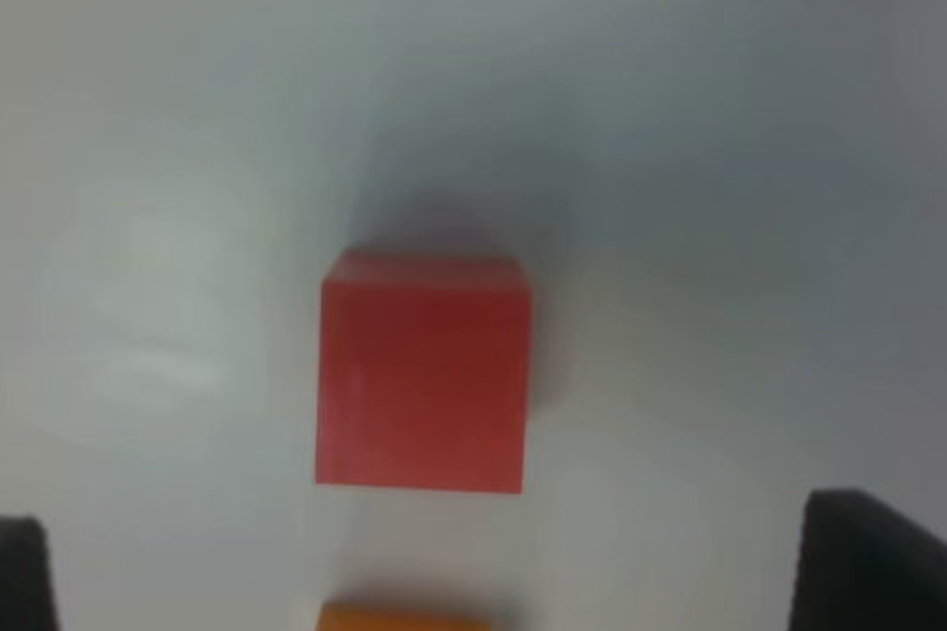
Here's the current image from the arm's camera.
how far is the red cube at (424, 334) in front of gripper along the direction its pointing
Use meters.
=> 0.09 meters
